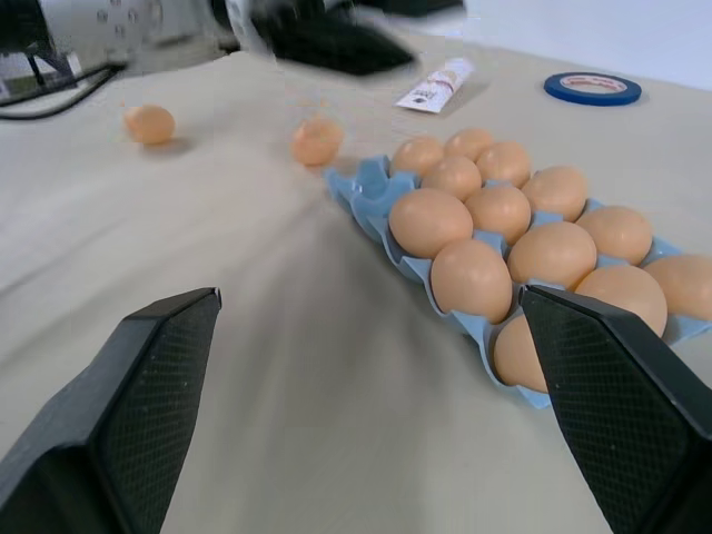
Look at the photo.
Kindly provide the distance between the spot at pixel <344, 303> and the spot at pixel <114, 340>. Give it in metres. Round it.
0.20 metres.

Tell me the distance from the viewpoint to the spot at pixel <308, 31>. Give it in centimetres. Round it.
22 centimetres.

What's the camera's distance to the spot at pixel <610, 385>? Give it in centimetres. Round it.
7 centimetres.

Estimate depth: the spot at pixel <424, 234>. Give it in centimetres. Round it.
25 centimetres.

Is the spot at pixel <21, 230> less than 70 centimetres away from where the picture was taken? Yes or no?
Yes.

